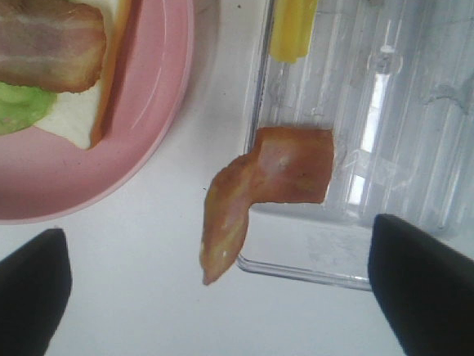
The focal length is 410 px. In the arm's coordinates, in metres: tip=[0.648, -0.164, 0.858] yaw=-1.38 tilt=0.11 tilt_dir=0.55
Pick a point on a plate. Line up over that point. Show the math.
Plate: pixel (28, 176)
Spot straight below the gripper: (214, 220)
Error right in the image ≈ -0.103 m
Error up in the image ≈ -0.015 m (measured parallel to the ground, though from here the point appears above the landing spot)
Image right, in the arm's axes = (cos(yaw), sin(yaw)) = (cos(-1.38), sin(-1.38)) = (0.190, -0.982)
Image up, in the arm's axes = (-sin(yaw), cos(yaw)) = (0.982, 0.190)
Move = error right × image right + error up × image up = -0.103 × (0.190, -0.982) + (-0.015) × (0.982, 0.190) = (-0.034, 0.098) m
New position = tip + move = (0.648, -0.164) + (-0.034, 0.098) = (0.614, -0.066) m
Distance to move = √((-0.034)² + 0.098²) = 0.104 m
Already lined up (within 0.02 m)? 0.104 ≥ 0.02, so no
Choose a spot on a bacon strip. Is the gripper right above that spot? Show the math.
Bacon strip: pixel (19, 37)
Spot straight below the gripper: (214, 220)
Error right in the image ≈ -0.090 m
Error up in the image ≈ 0.059 m
Image right, in the arm's axes = (cos(yaw), sin(yaw)) = (cos(-1.38), sin(-1.38)) = (0.190, -0.982)
Image up, in the arm's axes = (-sin(yaw), cos(yaw)) = (0.982, 0.190)
Move = error right × image right + error up × image up = -0.090 × (0.190, -0.982) + 0.059 × (0.982, 0.190) = (0.041, 0.100) m
New position = tip + move = (0.648, -0.164) + (0.041, 0.100) = (0.689, -0.064) m
Distance to move = √(0.041² + 0.100²) = 0.108 m
Lined up (within 0.02 m)? 0.108 ≥ 0.02, so no
